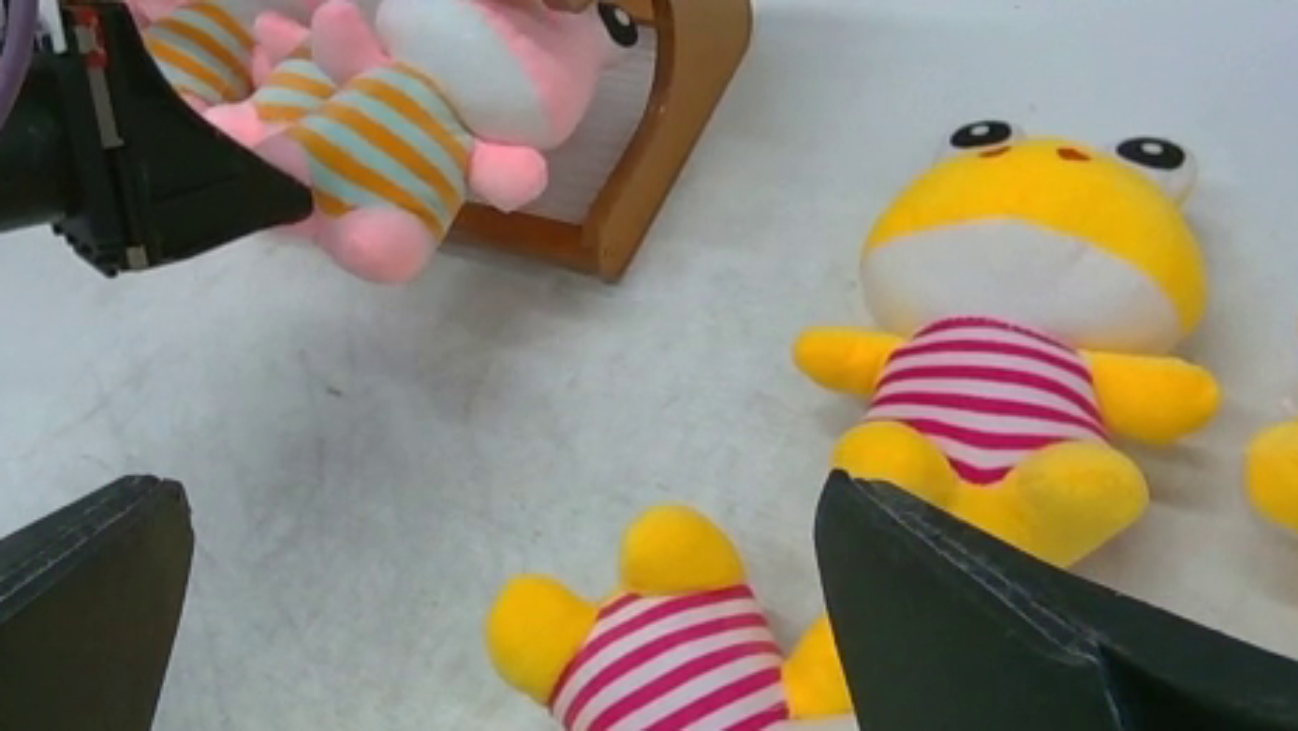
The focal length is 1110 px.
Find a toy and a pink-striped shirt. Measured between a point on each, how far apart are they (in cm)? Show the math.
Toy: pixel (1035, 271), depth ≈ 39.1 cm
Pink-striped shirt: pixel (672, 678), depth ≈ 36.1 cm
Difference in the image plane ≈ 19.0 cm
Depth difference = 39.1 - 36.1 = 3.0 cm
Distance = √(difference in the image plane² + depth difference²) = √(19.0² + 3.0²) = 19.2 cm
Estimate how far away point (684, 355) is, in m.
0.52
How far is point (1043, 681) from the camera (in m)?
0.09
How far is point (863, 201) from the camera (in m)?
0.53
